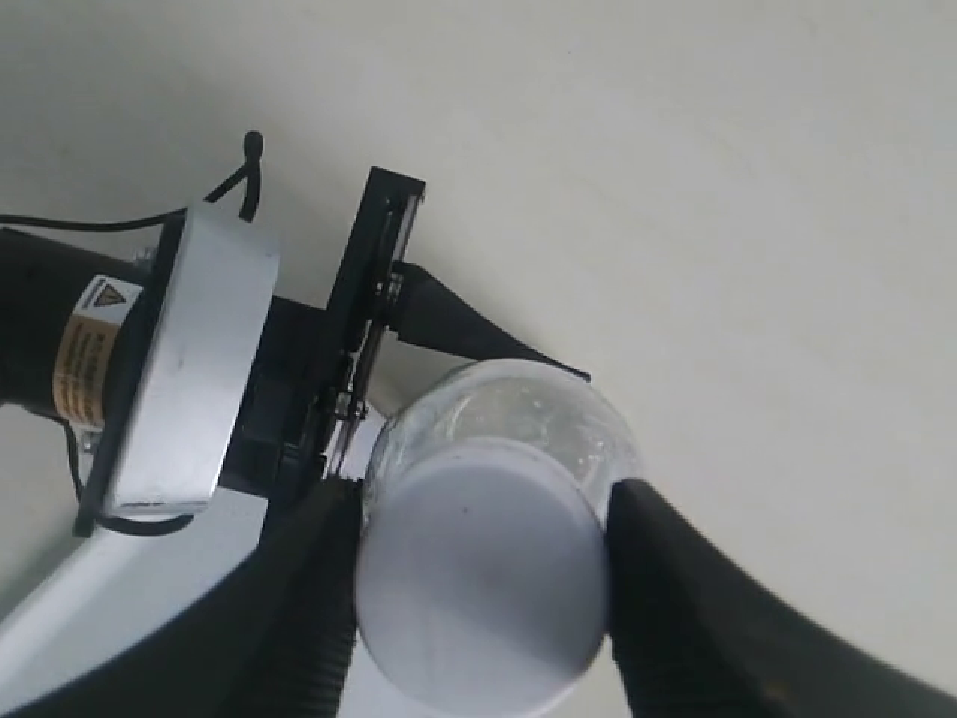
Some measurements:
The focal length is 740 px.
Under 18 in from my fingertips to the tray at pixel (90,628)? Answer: yes
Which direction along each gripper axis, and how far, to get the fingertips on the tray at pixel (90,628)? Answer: 7.2 in to the left, 7.2 in down, 7.2 in forward
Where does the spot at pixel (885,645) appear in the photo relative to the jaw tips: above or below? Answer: below
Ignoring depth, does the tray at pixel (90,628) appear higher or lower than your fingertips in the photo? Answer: lower
